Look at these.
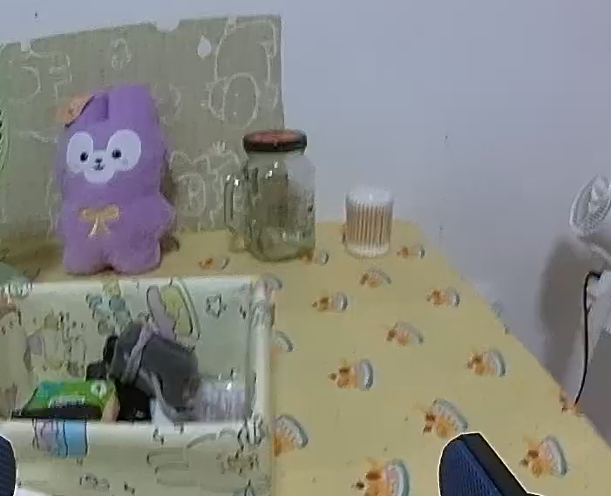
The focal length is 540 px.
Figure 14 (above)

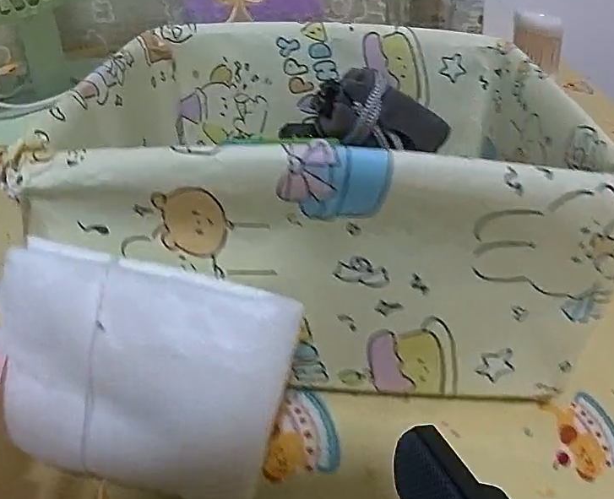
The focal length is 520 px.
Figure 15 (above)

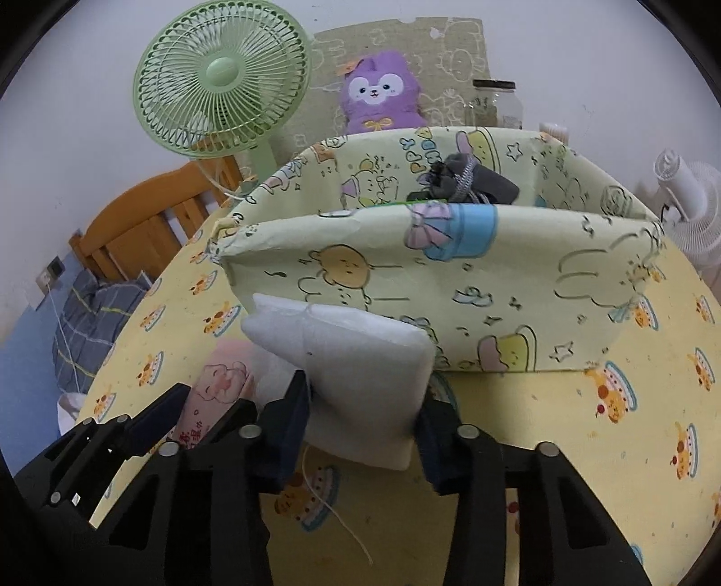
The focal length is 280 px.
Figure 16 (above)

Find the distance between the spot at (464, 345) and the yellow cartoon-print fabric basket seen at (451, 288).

3.6 cm.

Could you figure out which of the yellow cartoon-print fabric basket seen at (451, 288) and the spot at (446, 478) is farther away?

The yellow cartoon-print fabric basket seen at (451, 288).

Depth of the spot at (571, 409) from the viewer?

11.1 cm.

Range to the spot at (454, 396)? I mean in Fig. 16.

13.7 cm.

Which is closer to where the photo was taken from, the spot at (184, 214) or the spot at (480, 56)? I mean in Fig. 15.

The spot at (184, 214).

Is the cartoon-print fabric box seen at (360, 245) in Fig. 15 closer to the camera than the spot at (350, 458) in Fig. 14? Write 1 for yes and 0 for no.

1

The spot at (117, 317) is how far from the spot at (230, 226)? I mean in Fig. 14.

36.8 cm.

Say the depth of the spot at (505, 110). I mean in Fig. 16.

30.8 cm.

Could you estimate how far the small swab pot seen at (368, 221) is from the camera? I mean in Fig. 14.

62.7 cm.

